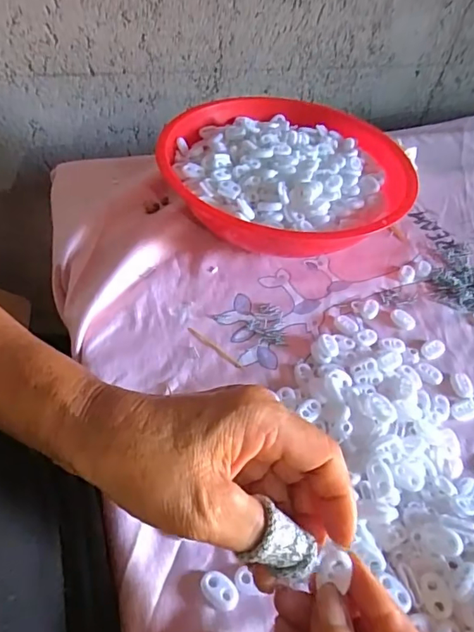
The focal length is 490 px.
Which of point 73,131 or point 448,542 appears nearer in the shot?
point 448,542

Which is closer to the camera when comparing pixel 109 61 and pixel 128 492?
pixel 128 492

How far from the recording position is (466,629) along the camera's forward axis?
0.285 metres

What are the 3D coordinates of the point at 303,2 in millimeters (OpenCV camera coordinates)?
(98, -464, 697)

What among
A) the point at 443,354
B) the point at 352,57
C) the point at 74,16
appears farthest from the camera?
the point at 352,57

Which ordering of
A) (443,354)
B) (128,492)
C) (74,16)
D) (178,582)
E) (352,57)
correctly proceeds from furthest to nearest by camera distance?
(352,57) > (74,16) > (443,354) > (178,582) > (128,492)

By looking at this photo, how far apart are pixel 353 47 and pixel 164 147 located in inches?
18.99

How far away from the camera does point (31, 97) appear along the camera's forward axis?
665 millimetres

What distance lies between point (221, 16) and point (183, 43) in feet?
0.216

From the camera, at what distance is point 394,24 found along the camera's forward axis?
76.2 centimetres

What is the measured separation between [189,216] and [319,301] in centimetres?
16.0

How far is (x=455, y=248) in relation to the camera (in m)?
0.528

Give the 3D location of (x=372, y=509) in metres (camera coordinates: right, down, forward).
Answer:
(0.083, 0.119, 0.316)

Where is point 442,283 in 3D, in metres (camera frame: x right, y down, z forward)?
(0.201, -0.033, 0.486)

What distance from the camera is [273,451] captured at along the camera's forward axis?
236 mm

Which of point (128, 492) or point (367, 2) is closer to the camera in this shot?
point (128, 492)

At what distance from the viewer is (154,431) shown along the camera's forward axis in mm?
224

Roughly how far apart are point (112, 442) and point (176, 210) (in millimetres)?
330

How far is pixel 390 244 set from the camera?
1.698 ft

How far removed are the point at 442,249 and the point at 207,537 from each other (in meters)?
0.418

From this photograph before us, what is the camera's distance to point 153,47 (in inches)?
26.29

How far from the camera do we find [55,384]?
0.240m

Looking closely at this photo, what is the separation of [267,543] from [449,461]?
194mm
